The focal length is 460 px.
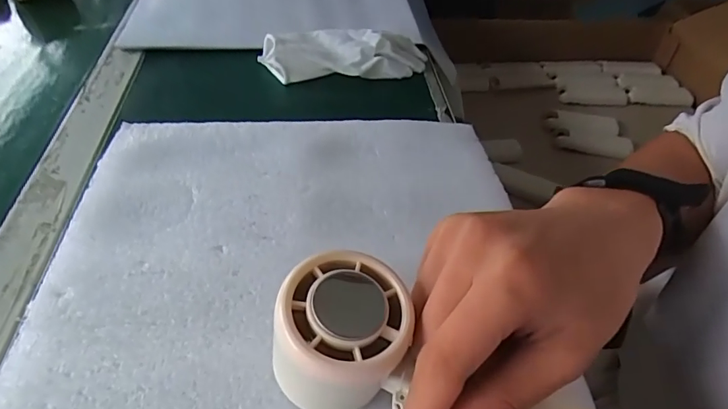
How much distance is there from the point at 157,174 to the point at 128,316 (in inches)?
4.51

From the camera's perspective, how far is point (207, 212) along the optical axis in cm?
29.4

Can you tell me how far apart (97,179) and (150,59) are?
215mm

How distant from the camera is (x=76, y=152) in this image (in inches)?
14.25

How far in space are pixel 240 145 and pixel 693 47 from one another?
0.81 metres

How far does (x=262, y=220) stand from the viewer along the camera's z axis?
0.29m

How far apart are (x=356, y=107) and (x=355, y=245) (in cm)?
23.2

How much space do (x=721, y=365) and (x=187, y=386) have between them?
0.885 ft

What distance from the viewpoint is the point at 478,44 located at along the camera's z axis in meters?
0.83

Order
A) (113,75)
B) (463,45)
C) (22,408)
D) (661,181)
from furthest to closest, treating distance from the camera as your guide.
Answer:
(463,45), (113,75), (661,181), (22,408)

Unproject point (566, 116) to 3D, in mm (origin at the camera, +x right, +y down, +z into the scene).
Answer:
(308, -134, 706)

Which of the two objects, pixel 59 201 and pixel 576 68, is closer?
pixel 59 201

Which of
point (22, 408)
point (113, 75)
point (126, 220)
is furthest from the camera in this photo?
point (113, 75)

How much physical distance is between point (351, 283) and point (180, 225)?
143mm

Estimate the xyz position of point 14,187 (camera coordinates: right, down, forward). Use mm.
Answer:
(-254, -12, 338)

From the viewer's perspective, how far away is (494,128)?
0.85 metres

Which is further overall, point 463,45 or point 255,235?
point 463,45

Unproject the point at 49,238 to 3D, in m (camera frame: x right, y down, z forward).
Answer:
(-0.208, 0.022, 0.307)

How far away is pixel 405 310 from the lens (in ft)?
0.62

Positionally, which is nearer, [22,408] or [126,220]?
[22,408]

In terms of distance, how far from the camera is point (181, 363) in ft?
0.72

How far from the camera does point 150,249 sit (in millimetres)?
267

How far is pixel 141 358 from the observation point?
0.22m
